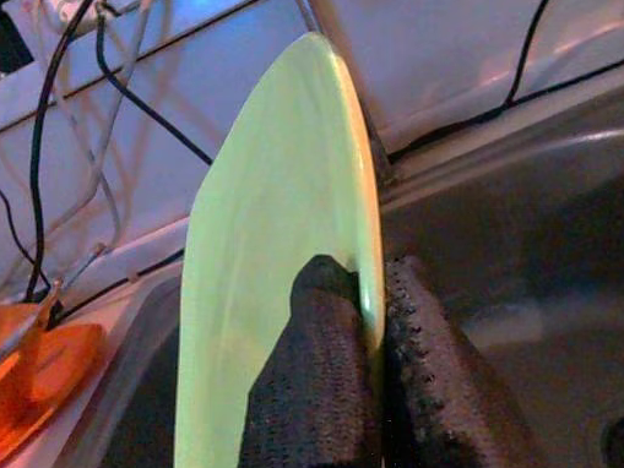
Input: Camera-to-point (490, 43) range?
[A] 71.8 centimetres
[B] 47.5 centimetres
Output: [B]
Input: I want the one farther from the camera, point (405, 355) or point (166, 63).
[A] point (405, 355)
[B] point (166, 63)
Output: [B]
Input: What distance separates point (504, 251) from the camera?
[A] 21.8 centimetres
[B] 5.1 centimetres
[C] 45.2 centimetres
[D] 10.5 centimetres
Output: [C]
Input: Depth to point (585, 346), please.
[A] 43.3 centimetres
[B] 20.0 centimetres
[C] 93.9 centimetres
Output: [A]
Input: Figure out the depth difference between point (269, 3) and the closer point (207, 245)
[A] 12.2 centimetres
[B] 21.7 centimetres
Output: [B]
